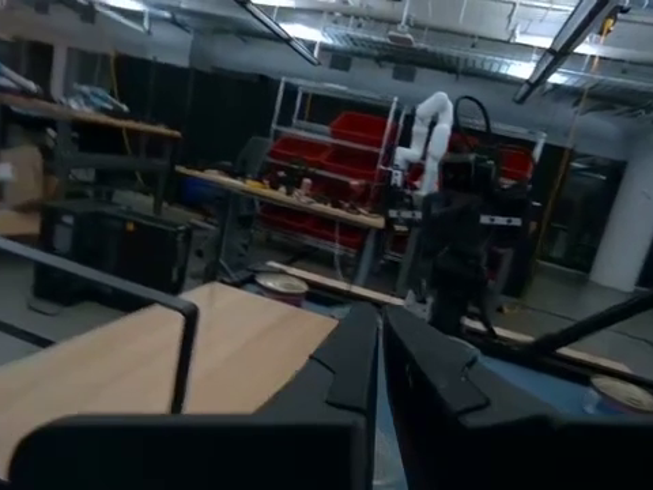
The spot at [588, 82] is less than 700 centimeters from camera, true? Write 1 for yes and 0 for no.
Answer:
1
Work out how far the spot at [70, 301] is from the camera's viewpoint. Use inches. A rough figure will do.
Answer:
around 93 inches
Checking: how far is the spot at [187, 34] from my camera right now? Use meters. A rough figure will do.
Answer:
around 4.68 meters
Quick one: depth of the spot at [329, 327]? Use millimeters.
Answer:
around 570 millimeters
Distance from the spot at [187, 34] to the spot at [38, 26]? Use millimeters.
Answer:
around 1354 millimeters
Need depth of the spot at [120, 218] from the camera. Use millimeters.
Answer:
around 2320 millimeters
